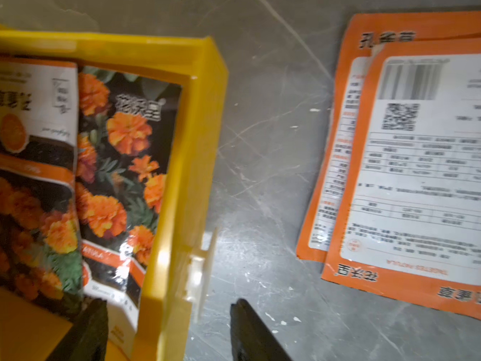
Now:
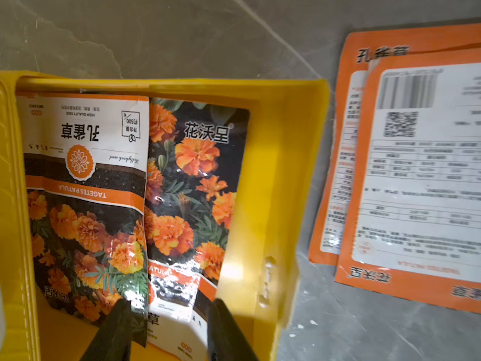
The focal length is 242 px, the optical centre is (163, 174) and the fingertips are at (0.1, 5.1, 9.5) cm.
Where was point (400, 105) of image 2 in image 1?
[402, 96]
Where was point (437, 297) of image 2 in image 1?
[422, 297]
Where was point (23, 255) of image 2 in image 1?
out of view
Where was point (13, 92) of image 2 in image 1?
out of view
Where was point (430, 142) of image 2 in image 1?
[429, 137]
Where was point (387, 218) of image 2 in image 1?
[378, 215]
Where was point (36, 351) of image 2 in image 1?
out of view
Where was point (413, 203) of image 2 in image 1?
[407, 201]
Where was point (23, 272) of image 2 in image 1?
out of view
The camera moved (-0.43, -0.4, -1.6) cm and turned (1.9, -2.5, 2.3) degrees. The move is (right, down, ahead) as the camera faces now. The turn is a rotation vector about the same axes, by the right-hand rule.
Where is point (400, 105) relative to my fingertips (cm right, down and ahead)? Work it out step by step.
In image 1: (402, 96)
Lens distortion: small
Corrected for the turn = (402, 96) rotated by (-1.9, 2.5, -2.3) degrees = (418, 91)
Disparity in x = 418 - 400 = 18 px
Pixels from centre = 418 - 163 = 255 px
Depth = (focal length * move right - pixels from centre * move ahead) / disparity = (242 * (-0.43) - 255 * (-1.6)) / 18 = (-104.06 - (-408)) / 18 = 303.94 / 18 = 16.9 cm
Right of the camera: about 16.6 cm
Down from the camera: about -4.5 cm
Offset = (right, down, depth) - fingertips = (16.6, -4.5, 16.9) - (0.1, 5.1, 9.5) = (16.5, -9.6, 7.4) cm
Between the fingers? no
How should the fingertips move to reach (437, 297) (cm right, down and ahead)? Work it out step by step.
In image 1: (422, 297)
Lens distortion: small
Corrected for the turn = (422, 297) rotated by (-1.9, 2.5, -2.3) degrees = (456, 302)
Disparity in x = 456 - 437 = 19 px
Pixels from centre = 456 - 163 = 293 px
Depth = (focal length * move right - pixels from centre * move ahead) / disparity = (242 * (-0.43) - 293 * (-1.6)) / 19 = (-104.06 - (-468.8)) / 19 = 364.74 / 19 = 19.2 cm
Right of the camera: about 21.8 cm
Down from the camera: about 9.2 cm
Offset = (right, down, depth) - fingertips = (21.8, 9.2, 19.2) - (0.1, 5.1, 9.5) = (21.7, 4.1, 9.7) cm
Between the fingers? no
